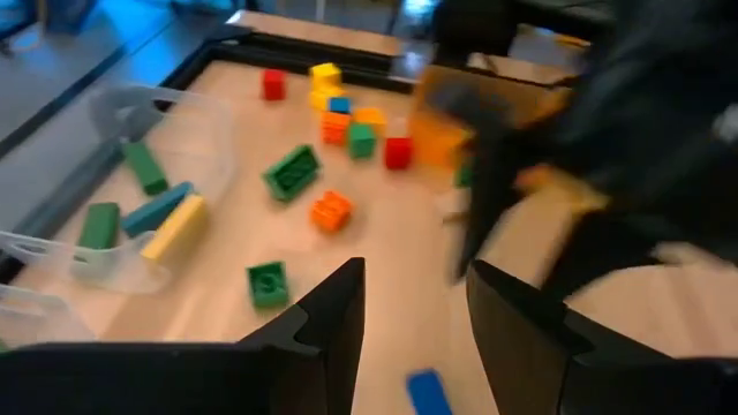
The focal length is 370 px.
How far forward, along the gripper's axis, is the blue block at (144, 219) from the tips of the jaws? 23.2 centimeters
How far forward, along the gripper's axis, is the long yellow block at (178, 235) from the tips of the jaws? 21.5 centimeters
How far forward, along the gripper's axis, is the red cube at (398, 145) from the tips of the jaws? 34.5 centimeters
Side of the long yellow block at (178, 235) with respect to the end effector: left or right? Left
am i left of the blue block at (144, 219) Nope
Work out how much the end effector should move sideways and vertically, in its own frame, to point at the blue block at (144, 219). 22.8 centimeters to the left; 7.3 centimeters down
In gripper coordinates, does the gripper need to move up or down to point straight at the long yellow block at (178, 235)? Down
